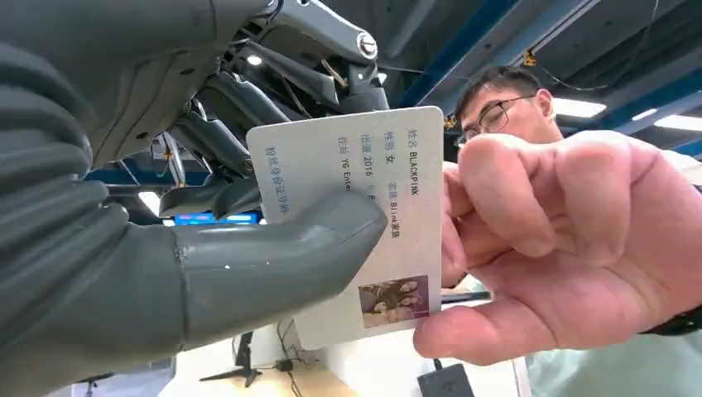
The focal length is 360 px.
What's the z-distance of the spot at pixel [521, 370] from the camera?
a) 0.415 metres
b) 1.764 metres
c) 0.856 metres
a) 0.415 metres
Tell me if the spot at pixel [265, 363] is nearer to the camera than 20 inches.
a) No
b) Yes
a) No
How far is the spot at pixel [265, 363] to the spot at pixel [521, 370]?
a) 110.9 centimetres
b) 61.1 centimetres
a) 110.9 centimetres
